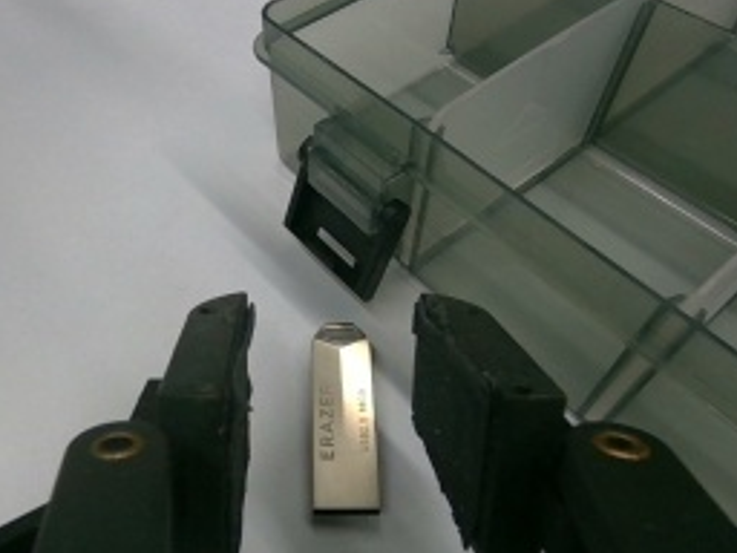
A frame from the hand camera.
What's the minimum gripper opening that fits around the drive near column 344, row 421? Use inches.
0.4 in

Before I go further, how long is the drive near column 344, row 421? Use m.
0.037 m

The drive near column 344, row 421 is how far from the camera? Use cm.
11.8 cm

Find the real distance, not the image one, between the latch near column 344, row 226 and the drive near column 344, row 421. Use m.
0.039 m

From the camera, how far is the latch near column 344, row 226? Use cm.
12.7 cm

